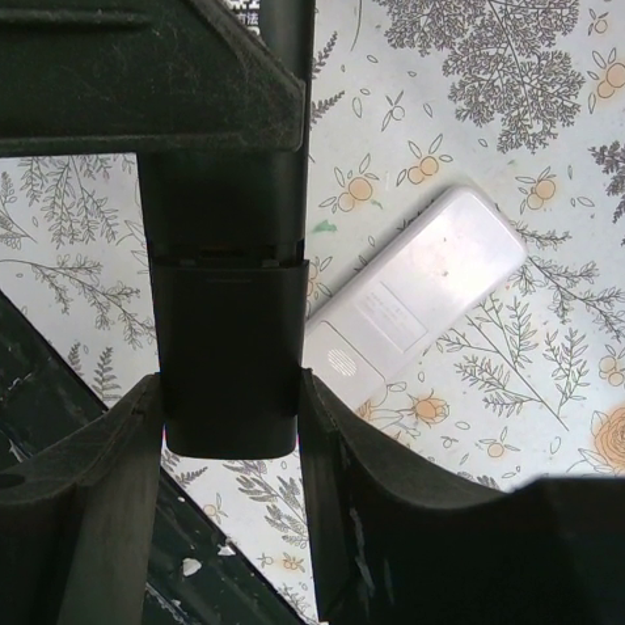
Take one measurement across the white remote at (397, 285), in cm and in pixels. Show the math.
Actual size ≈ 5.3 cm
Edge pixels: (373, 259), (442, 333)
Apparent size = √((442 - 373)² + (333 - 259)²) = 101 px
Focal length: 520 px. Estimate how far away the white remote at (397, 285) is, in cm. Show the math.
Depth = focal length × actual size / apparent size = 520 × 5.3 / 101 = 27.3 cm
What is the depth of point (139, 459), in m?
0.102
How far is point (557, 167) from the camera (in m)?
0.261
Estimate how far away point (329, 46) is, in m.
0.257
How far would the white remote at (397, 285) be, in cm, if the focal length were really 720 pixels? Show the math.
Depth = focal length × actual size / apparent size = 720 × 5.3 / 101 = 37.8 cm
